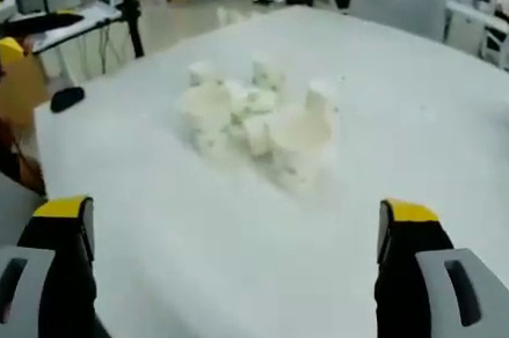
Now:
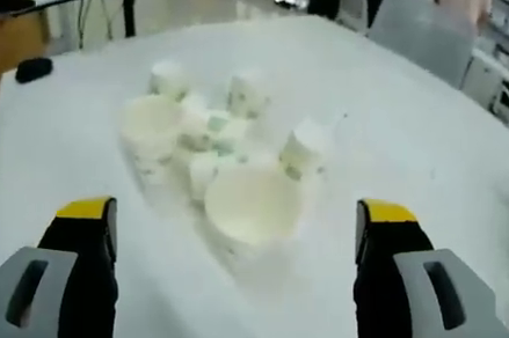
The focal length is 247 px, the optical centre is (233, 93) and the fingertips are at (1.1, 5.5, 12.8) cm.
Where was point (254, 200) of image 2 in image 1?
[300, 128]
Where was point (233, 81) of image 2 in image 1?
[254, 66]
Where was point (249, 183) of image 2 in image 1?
[293, 120]
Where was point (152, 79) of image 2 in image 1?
[191, 76]
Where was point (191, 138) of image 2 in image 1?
[235, 114]
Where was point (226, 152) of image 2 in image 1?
[267, 112]
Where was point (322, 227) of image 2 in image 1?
[347, 153]
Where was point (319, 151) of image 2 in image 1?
[331, 97]
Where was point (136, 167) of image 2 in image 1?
[199, 143]
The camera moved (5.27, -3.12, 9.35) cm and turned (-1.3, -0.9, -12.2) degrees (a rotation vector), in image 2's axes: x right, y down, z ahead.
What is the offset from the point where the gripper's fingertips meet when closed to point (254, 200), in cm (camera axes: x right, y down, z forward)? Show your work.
Match in image 1: (300, 128)
Lens distortion: too large to triangulate
Depth by eye ~ 17.2 cm
Right of the camera ~ 1.6 cm
Down from the camera ~ 8.0 cm
From the fingertips = (right, down, depth) - fingertips = (1.6, 8.0, 17.2) - (1.1, 5.5, 12.8) = (0.5, 2.5, 4.4) cm
Between the fingers? no
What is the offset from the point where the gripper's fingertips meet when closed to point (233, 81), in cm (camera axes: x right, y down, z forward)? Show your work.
Match in image 1: (254, 66)
Lens distortion: small
Without the rotation = (254, 66) rotated by (1.3, 0.9, 12.2) degrees = (264, 66)
Disparity in x = 264 - 233 = 31 px
Pixels from centre = 264 - 233 = 31 px
Depth = (focal length * move right - pixels from centre * move ahead) / disparity = (247 * 5.27 - 31 * 9.35) / 31 = (1301.69 - 289.85) / 31 = 1011.84 / 31 = 32.6 cm
Right of the camera = (x - centre x) * depth / focal length = (233 - 233) * 32.6 / 247 = 0.0 cm
Down from the camera = (y - centre y) * depth / focal length = (81 - 93) * 32.6 / 247 = -1.6 cm
From the fingertips = (right, down, depth) - fingertips = (0.0, -1.6, 32.6) - (1.1, 5.5, 12.8) = (-1.1, -7.1, 19.8) cm
Between the fingers? no
